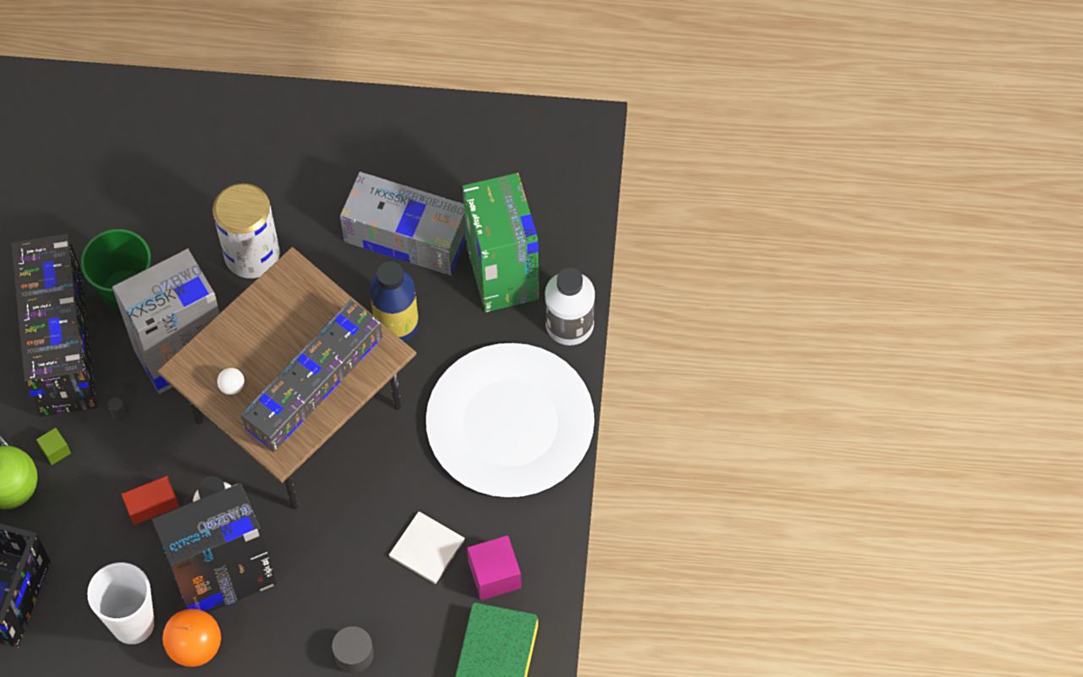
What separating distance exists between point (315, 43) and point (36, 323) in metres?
1.193

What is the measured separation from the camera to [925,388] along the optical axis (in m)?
3.826

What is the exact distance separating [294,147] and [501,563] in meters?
0.618

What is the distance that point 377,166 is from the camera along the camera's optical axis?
3203 millimetres

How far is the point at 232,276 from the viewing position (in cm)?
314.0

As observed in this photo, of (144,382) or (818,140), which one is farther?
(818,140)

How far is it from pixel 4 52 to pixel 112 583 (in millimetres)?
1429

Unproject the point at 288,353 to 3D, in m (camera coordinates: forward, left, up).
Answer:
(2.934, 0.282, -0.016)

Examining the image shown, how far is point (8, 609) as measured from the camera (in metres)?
2.870

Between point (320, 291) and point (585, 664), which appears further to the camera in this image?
point (585, 664)

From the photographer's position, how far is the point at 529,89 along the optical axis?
4.050 metres

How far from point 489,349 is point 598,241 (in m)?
0.198

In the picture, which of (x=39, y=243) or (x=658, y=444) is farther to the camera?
(x=658, y=444)

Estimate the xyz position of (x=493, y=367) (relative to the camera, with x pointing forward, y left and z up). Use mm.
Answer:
(3074, 56, -34)

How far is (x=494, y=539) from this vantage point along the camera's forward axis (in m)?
2.942

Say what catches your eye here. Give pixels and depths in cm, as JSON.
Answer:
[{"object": "box", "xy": [311, 375], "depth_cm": 287.9}, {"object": "cup", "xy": [123, 602], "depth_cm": 294.4}]

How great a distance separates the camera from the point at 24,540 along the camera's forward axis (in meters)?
2.921

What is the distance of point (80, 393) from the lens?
3.026m
